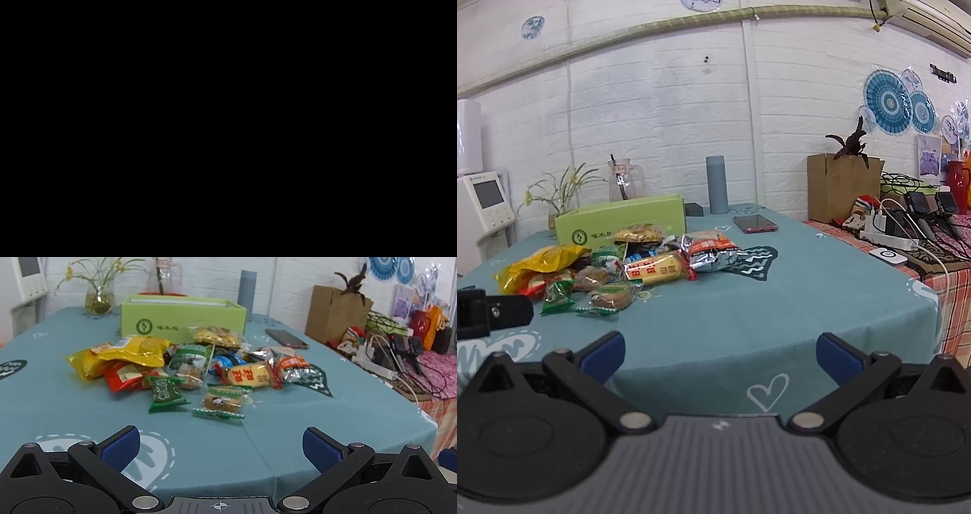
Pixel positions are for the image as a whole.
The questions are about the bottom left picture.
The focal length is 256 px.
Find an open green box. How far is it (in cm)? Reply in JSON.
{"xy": [184, 318], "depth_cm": 54.2}
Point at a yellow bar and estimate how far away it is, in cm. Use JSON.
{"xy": [249, 376], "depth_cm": 39.6}
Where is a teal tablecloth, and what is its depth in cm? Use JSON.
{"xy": [29, 414], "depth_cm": 25.7}
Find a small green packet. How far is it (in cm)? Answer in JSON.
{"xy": [165, 394], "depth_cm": 31.5}
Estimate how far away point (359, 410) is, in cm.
38.0
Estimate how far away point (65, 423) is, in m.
0.26
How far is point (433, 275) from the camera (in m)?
1.31
